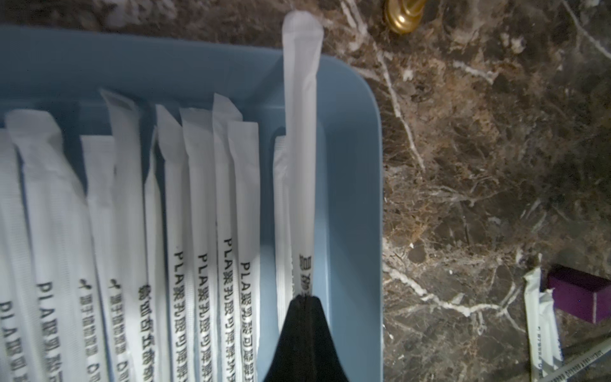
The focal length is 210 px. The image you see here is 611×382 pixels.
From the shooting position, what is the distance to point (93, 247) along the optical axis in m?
0.092

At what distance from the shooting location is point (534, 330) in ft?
0.651

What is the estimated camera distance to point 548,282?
204 mm

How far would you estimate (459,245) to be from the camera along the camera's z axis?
0.551 feet

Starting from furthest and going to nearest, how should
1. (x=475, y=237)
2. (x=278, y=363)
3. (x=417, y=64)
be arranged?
(x=475, y=237) → (x=417, y=64) → (x=278, y=363)

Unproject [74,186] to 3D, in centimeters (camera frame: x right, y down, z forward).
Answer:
(-9.3, 0.0, 8.8)

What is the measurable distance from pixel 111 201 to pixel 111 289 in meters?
0.037

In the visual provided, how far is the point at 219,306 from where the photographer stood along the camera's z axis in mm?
111

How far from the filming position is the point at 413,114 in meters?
0.147

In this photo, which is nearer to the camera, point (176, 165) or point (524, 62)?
point (176, 165)

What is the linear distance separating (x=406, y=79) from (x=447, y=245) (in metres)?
0.119

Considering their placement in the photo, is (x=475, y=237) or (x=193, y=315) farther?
(x=475, y=237)

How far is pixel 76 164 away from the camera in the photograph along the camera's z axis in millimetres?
90

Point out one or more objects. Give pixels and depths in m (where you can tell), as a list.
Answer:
- storage box (359, 165)
- stowed straws (198, 198): 0.103 m

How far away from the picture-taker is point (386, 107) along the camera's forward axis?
0.140 metres

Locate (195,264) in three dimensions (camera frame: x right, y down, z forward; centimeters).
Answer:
(-5.1, 3.6, 10.4)

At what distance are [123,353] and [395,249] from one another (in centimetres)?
16.0

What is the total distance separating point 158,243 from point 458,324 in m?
0.224
